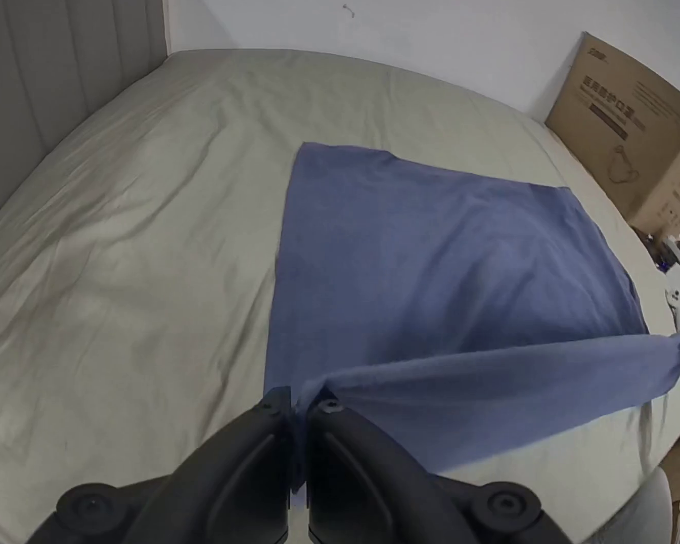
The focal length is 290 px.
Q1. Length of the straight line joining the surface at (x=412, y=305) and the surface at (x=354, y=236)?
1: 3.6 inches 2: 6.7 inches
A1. 1

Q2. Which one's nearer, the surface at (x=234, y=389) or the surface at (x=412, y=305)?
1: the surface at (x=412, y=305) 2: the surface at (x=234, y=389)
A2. 2

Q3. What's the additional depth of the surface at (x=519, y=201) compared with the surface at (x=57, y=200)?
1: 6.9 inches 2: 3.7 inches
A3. 1

